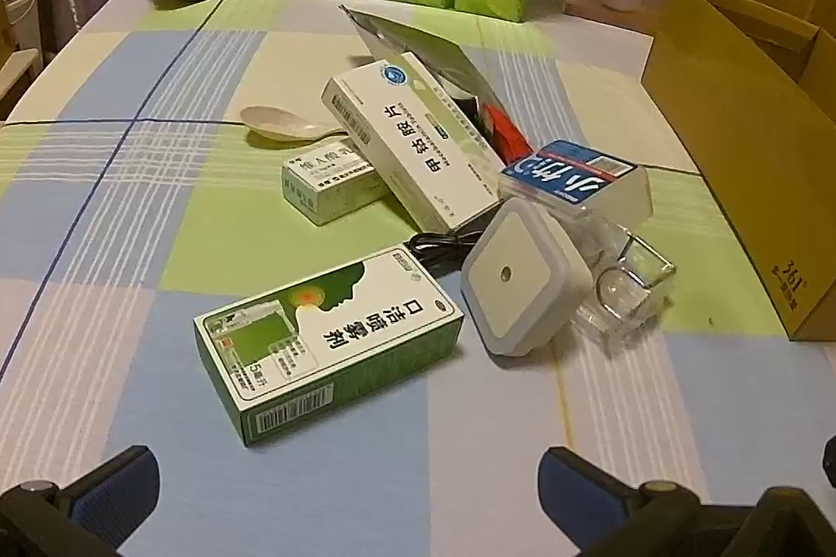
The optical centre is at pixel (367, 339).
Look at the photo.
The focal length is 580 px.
**The camera defines the axes x right, y down, z forward. What's the position of the white square night light relative to it in centimeters?**
(8.1, -1.2, 26.9)

